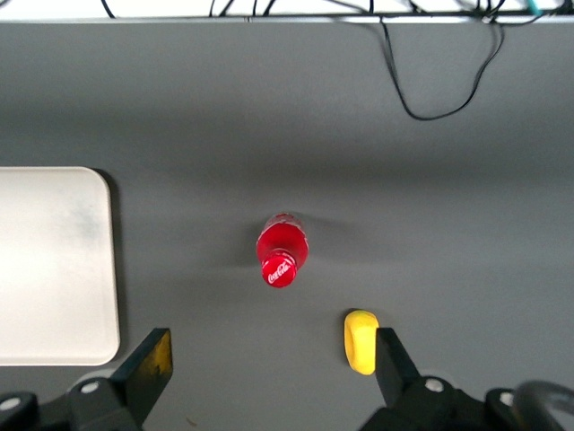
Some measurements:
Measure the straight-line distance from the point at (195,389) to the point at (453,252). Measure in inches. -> 15.6in
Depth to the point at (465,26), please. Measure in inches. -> 16.4in
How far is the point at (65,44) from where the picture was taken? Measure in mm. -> 419mm
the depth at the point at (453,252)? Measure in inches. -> 17.8in
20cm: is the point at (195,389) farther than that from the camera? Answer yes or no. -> yes
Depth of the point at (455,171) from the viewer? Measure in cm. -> 43.8cm
